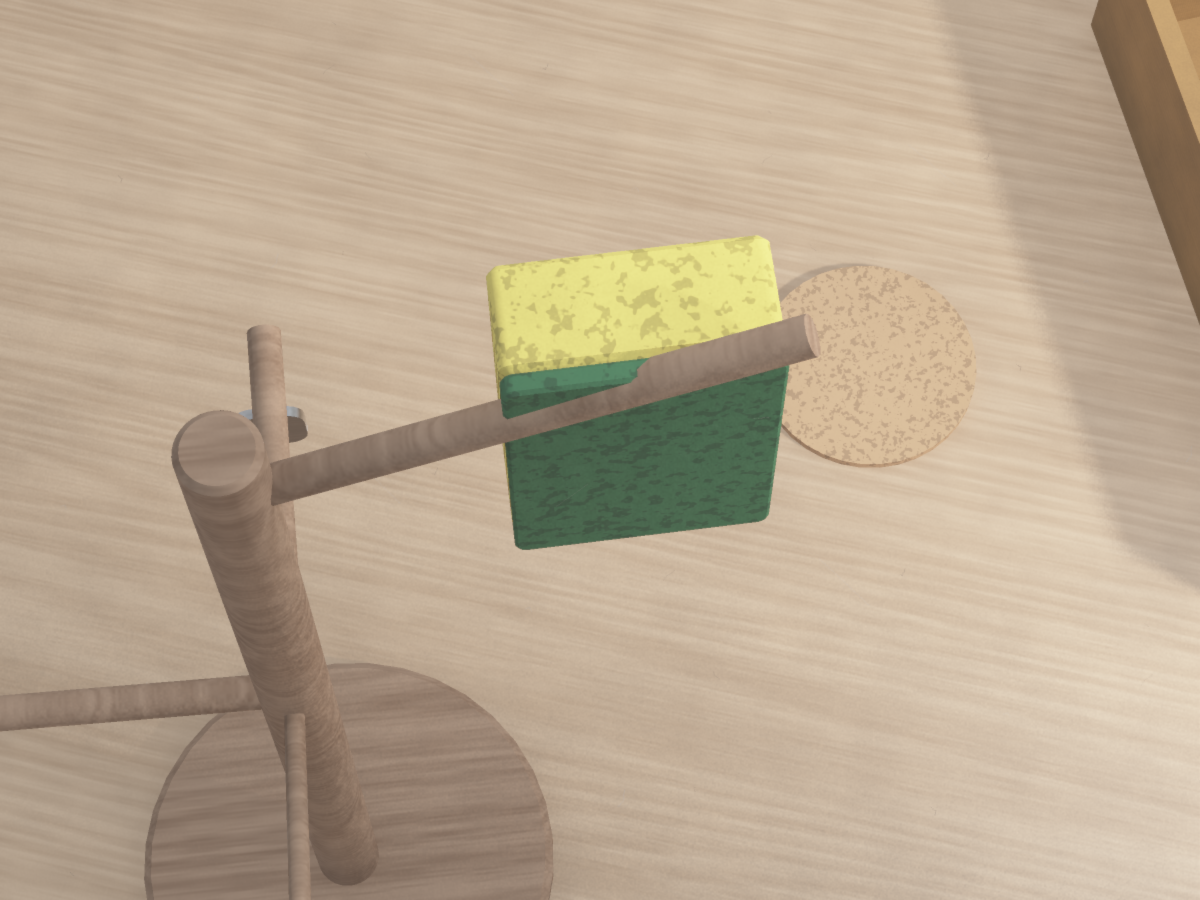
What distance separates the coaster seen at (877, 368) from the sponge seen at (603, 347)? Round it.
around 49 centimeters
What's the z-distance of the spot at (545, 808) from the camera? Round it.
around 109 centimeters
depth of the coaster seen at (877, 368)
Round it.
around 117 centimeters
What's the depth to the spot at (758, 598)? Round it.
around 113 centimeters
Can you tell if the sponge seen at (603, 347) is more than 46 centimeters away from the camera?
yes
